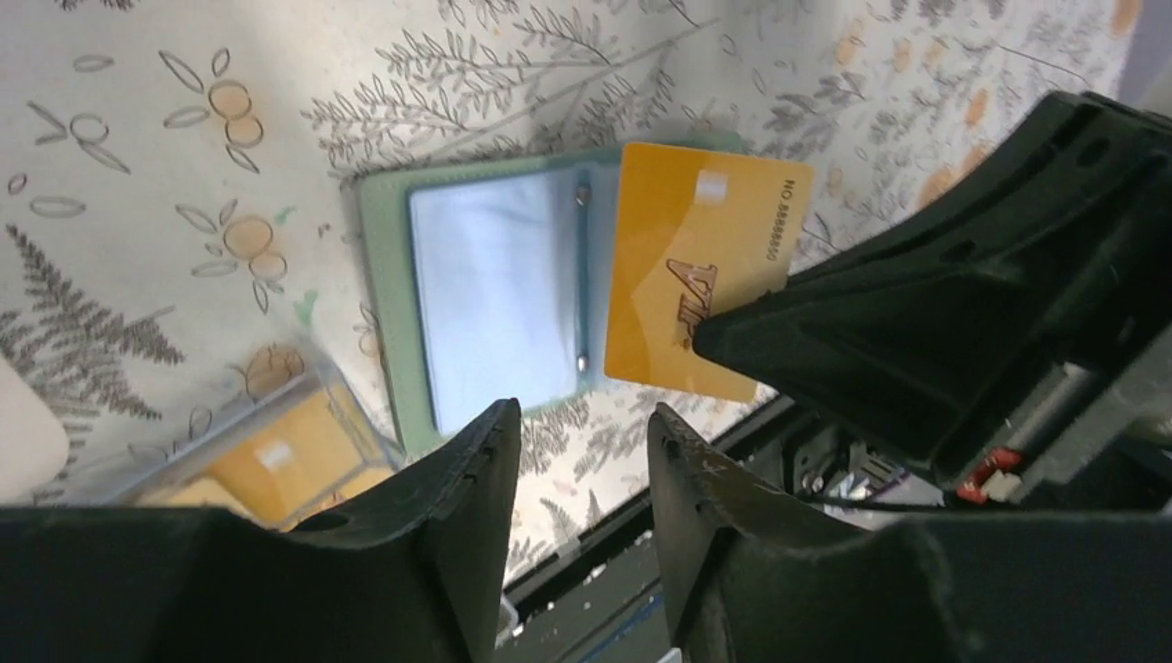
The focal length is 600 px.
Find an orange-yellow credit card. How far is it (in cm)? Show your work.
Position in the image: (713, 206)
Opposite edges: (615, 260), (783, 284)
Apparent span = sqrt((783 - 615)^2 + (284 - 260)^2) = 170 px
Real span: about 5.2 cm
Distance = focal length * real span / apparent span = 600 * 5.2 / 170 = 18.4 cm
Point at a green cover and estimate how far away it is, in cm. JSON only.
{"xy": [384, 189], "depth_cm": 18.5}
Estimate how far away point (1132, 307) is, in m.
0.144
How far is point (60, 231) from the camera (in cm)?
14.6
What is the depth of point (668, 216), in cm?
17.8
